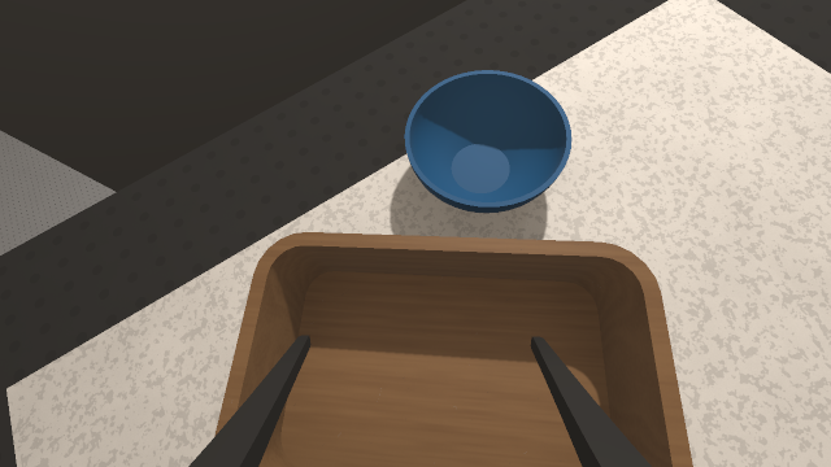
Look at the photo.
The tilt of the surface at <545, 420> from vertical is 90°.
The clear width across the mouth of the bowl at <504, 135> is 9.4 centimeters.
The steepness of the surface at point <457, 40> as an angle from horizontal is 0°.
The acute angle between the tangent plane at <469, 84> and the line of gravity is 11°.
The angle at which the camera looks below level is 68°.
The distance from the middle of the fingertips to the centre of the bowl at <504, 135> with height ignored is 13.0 centimeters.
